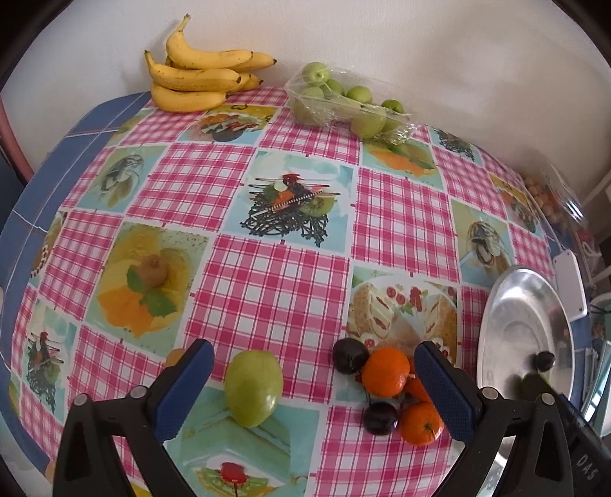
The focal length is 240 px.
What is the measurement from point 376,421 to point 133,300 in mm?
219

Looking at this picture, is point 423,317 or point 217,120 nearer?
point 423,317

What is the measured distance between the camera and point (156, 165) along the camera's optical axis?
247 millimetres

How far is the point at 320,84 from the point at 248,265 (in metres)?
0.278

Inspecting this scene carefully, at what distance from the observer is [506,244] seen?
24.3 centimetres

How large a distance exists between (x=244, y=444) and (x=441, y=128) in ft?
1.733

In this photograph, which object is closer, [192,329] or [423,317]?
[192,329]

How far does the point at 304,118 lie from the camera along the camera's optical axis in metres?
0.281

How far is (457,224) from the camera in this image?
0.244m

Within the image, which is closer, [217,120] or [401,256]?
[401,256]

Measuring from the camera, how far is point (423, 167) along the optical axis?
282 millimetres

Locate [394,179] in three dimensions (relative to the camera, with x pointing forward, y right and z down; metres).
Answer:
(0.263, 0.104, -0.083)

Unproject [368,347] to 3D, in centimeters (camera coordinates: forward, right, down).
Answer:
(17.3, 5.0, 7.7)

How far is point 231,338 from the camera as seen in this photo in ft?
0.546

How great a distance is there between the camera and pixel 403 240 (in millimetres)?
225

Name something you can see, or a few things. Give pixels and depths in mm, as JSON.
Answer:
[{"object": "worktop", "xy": [269, 292], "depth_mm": 187}, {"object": "green pear-like fruit", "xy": [253, 388], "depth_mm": 123}]

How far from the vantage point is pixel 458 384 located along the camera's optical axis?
6.4 cm

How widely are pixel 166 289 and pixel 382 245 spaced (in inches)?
7.87
